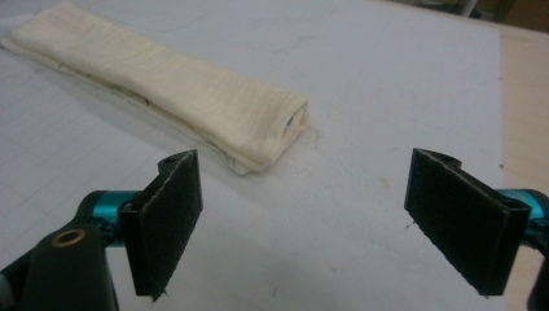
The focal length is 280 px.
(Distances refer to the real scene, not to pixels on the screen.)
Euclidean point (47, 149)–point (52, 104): 5 centimetres.
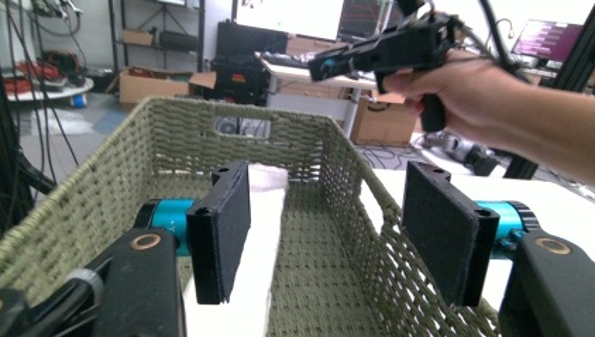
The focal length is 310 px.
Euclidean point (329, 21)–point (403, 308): 171 centimetres.
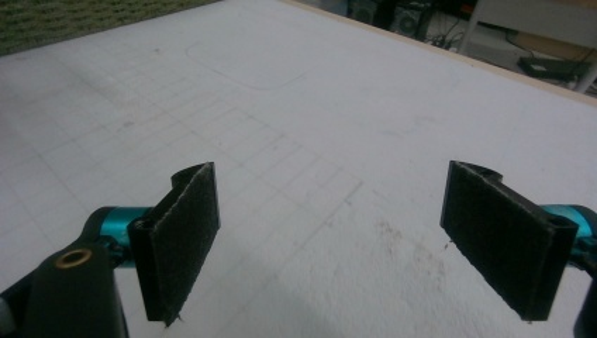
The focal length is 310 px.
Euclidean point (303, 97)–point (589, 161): 25 centimetres.
